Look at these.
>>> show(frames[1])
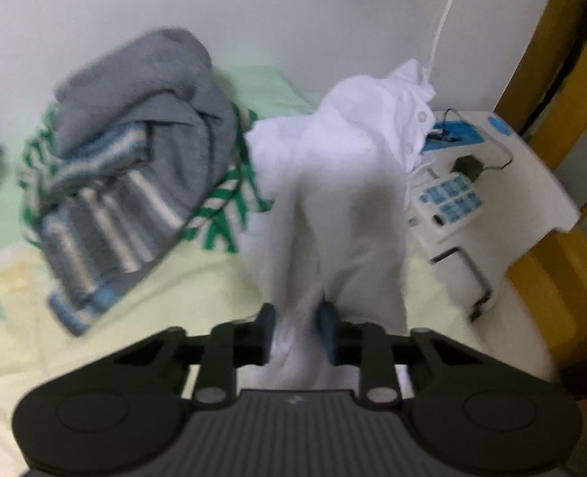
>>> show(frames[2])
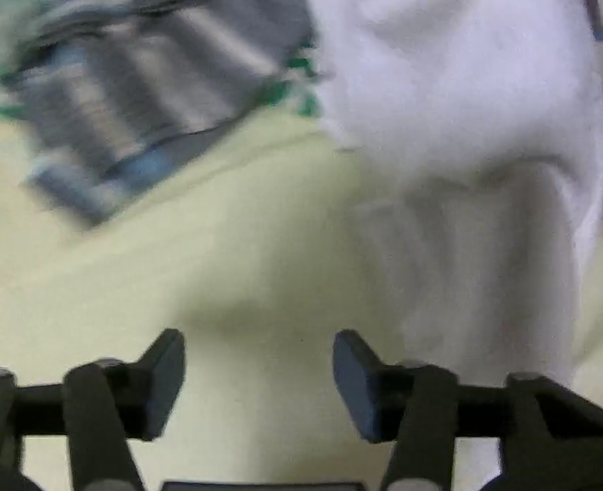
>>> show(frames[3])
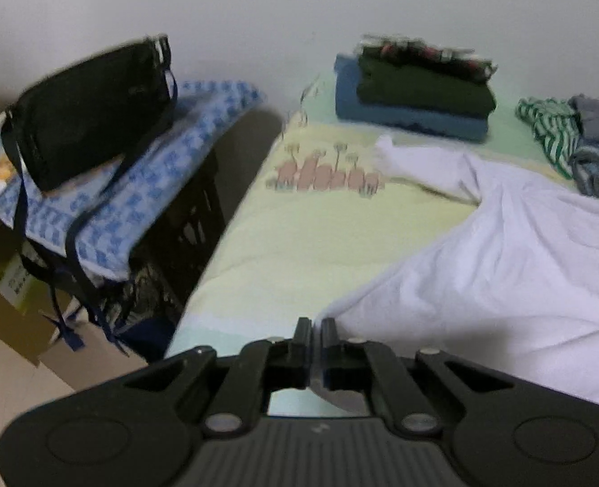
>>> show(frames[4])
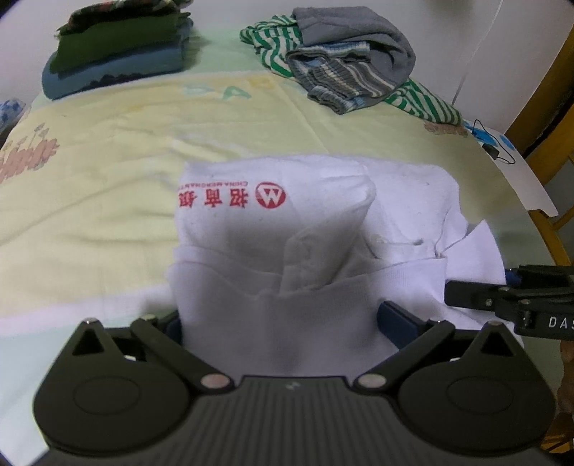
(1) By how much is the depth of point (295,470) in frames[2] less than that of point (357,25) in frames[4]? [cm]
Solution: 12.9
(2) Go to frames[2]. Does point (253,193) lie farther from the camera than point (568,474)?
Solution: Yes
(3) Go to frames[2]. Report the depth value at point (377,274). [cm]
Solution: 23.8
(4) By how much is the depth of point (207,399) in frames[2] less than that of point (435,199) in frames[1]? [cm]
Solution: 21.9
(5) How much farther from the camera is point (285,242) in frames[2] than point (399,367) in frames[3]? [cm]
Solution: 16.4
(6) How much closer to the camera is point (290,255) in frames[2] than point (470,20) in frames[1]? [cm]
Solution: 21.7
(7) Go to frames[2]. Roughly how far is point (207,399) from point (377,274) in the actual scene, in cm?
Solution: 9.5
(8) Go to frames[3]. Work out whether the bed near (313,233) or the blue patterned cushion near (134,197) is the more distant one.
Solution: blue patterned cushion
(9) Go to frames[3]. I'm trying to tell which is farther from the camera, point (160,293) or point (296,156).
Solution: point (160,293)
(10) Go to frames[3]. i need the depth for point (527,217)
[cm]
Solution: 27.4
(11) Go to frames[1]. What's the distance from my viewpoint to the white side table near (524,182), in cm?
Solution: 56.3
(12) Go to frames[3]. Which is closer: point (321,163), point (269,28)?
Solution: point (321,163)
